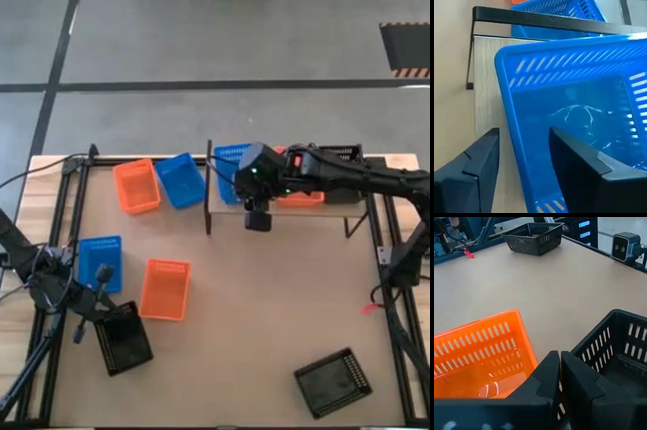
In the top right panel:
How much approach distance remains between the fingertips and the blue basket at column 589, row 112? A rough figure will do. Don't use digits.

seventy-nine millimetres

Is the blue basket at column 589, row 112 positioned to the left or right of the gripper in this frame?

right

